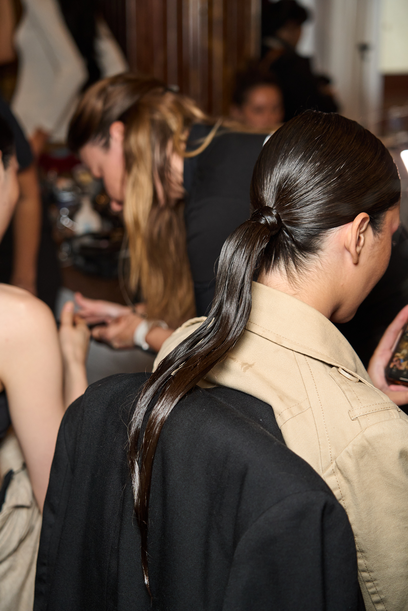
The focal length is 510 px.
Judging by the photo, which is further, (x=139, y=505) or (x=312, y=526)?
(x=139, y=505)

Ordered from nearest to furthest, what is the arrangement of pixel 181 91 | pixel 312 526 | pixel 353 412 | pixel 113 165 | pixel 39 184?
1. pixel 312 526
2. pixel 353 412
3. pixel 113 165
4. pixel 39 184
5. pixel 181 91

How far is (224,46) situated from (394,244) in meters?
2.77

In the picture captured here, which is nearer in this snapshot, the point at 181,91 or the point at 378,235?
the point at 378,235

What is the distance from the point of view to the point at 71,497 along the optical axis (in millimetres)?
673

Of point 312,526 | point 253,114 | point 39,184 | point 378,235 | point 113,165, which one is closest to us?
point 312,526

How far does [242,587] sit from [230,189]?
30.6 inches

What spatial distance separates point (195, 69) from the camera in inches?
121

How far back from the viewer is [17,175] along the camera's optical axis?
5.26 feet

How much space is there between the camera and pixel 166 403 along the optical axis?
1.85 feet

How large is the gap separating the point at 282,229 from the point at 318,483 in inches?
13.6

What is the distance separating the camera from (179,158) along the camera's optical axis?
1221 mm

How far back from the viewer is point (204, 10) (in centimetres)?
299

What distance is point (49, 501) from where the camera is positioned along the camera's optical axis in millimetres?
721

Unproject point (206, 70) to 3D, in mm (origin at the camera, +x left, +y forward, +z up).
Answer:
(-16, 3123, 1434)

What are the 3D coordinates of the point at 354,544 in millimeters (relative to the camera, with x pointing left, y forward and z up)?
(-145, 495, -231)

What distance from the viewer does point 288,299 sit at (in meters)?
0.65

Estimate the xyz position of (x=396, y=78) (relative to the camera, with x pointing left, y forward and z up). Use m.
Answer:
(-1.71, 4.55, 2.03)

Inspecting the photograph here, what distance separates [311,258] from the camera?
70 centimetres

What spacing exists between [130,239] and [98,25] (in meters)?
1.89

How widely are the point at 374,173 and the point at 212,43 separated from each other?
280 cm

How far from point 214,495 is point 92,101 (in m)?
1.08
